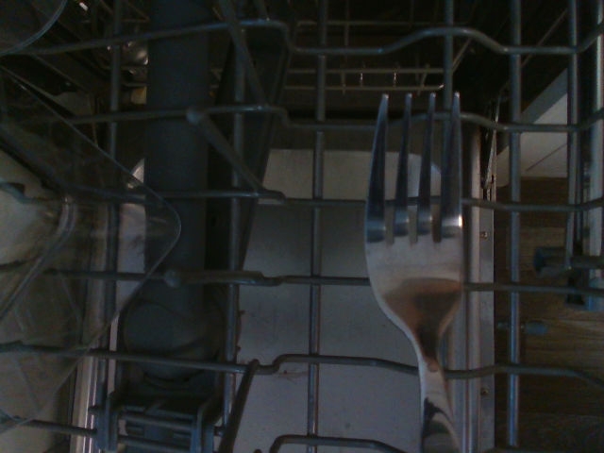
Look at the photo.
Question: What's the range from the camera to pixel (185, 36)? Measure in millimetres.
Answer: 202

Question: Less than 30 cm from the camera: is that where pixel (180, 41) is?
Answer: Yes

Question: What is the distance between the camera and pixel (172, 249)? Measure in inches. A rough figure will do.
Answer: 8

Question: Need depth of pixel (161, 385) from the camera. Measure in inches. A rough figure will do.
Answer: 8

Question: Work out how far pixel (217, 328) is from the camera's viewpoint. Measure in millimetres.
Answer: 209

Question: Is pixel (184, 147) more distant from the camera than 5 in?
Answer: Yes

